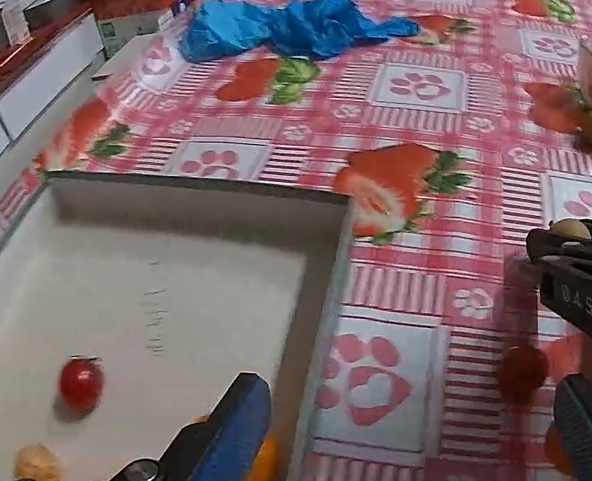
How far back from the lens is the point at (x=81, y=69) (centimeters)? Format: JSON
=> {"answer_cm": 168.0}
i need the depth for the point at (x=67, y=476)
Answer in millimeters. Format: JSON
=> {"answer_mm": 178}
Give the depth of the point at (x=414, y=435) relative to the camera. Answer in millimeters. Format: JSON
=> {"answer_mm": 174}
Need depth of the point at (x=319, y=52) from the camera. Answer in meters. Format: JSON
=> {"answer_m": 0.391}
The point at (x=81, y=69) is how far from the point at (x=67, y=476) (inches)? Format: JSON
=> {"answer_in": 74.4}
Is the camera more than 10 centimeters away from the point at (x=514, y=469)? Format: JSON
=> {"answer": true}
